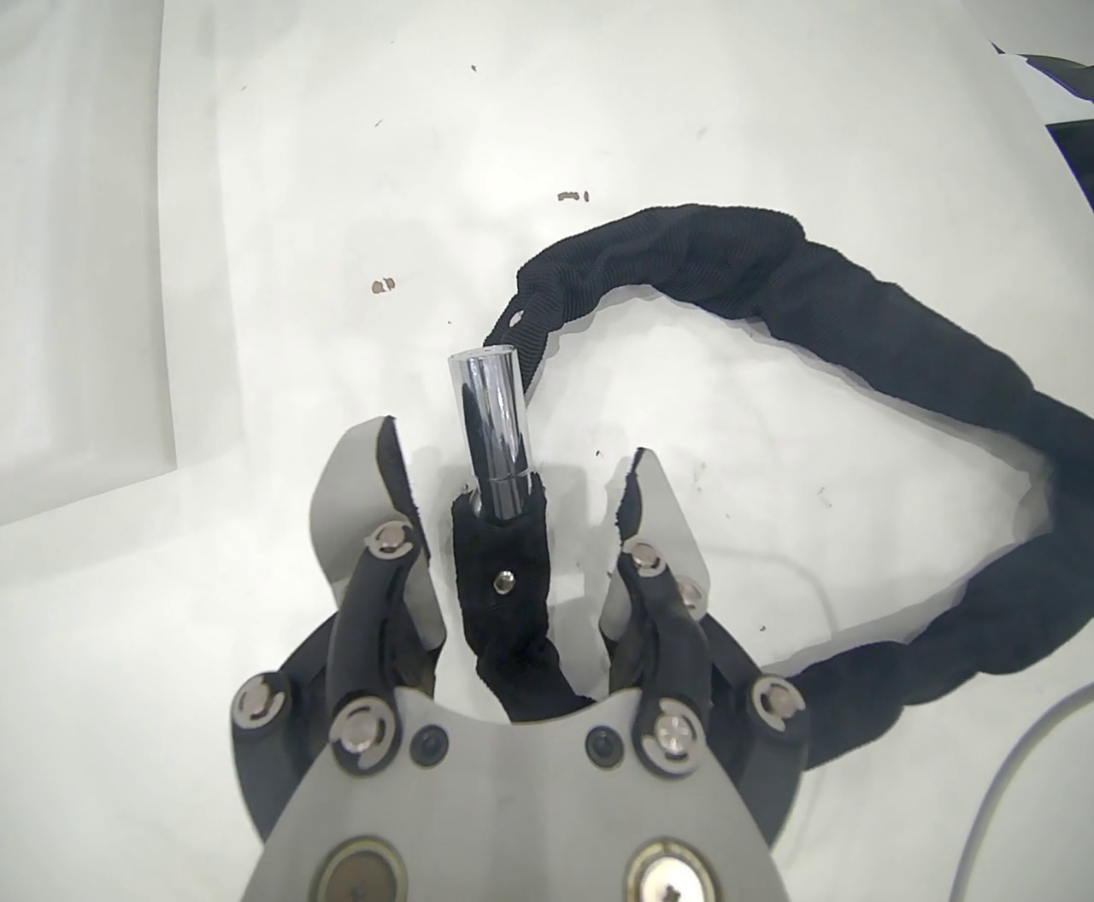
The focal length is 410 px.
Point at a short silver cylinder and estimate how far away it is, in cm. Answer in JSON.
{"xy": [484, 374], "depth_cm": 10.7}
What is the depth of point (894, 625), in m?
0.12
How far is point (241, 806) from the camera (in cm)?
13.7
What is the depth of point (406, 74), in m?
0.17
